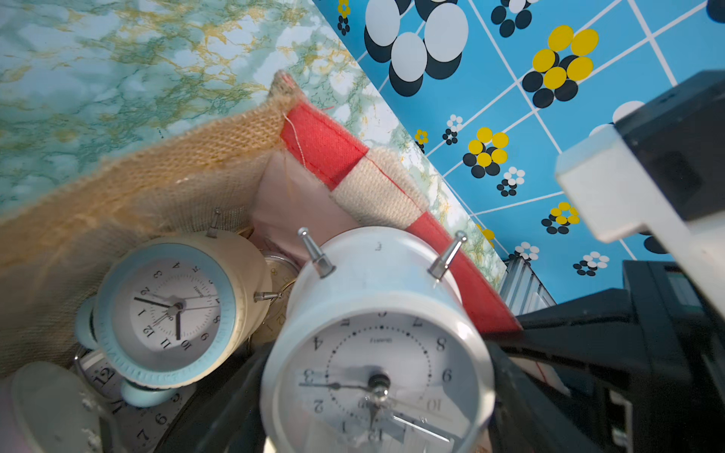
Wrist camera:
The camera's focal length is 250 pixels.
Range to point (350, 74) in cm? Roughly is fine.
47 centimeters

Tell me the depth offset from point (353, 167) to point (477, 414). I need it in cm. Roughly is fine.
-4 centimeters

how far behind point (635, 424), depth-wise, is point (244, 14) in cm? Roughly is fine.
29 centimeters

